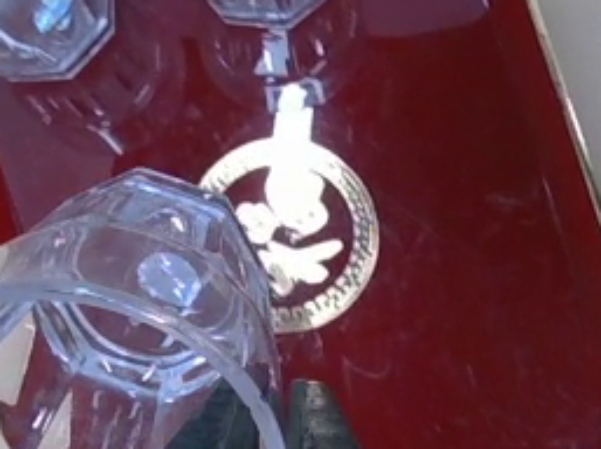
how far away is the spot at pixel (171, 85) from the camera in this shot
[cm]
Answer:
27.1 centimeters
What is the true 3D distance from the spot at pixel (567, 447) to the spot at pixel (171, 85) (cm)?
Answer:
15.4 centimeters
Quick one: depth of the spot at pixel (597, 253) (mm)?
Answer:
249 millimeters
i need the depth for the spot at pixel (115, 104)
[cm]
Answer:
27.1 centimeters
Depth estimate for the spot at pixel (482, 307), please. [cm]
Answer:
25.8 centimeters
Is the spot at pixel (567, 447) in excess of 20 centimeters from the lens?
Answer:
Yes
